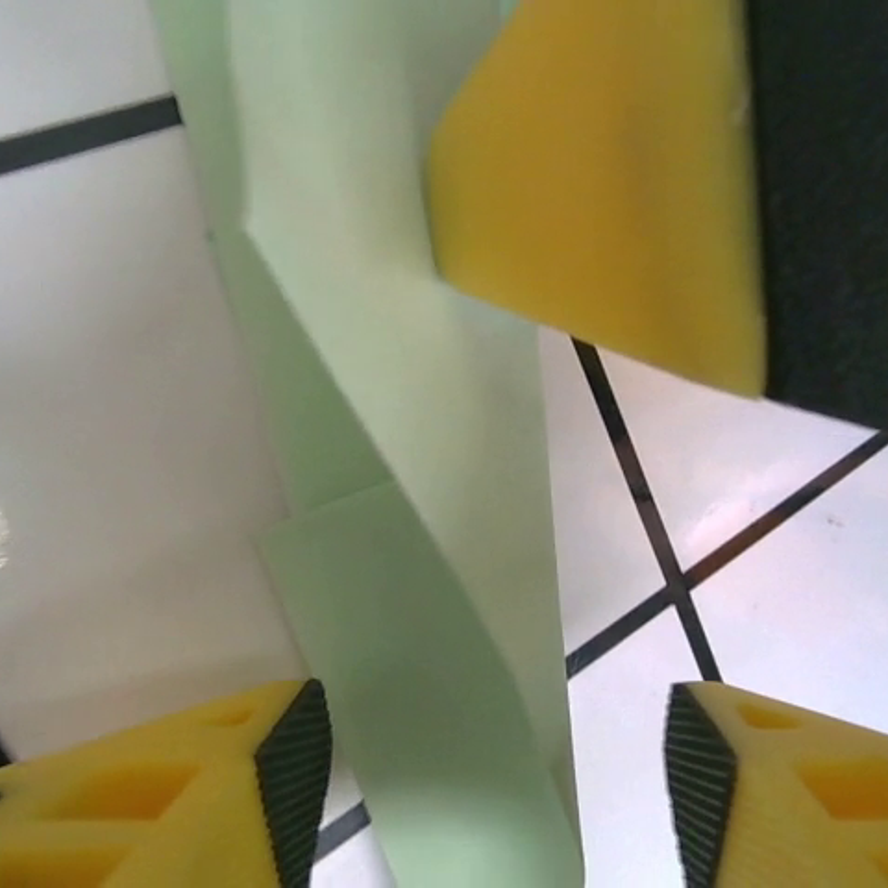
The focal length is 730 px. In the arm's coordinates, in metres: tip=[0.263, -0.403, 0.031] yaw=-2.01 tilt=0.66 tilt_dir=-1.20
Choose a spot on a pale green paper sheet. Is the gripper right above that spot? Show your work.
Pale green paper sheet: at (413, 559)
Where the gripper would land: (433, 671)
Offset right in the picture ≈ -0.004 m
Offset up in the picture ≈ 0.017 m
Picture right, in the arm's axes = (cos(yaw), sin(yaw)) = (cos(-2.01), sin(-2.01)) = (-0.425, -0.905)
Picture up, in the arm's axes = (-sin(yaw), cos(yaw)) = (0.905, -0.425)
Move = offset right · picture right + offset up · picture up = -0.004 · (-0.425, -0.905) + 0.017 · (0.905, -0.425) = (0.017, -0.004) m
Target = tip + move = (0.263, -0.403) + (0.017, -0.004) = (0.280, -0.407) m
Length of the move = √(0.017² + (-0.004)²) = 0.017 m
Lined up (within 0.02 m)? 0.017 < 0.02, so yes
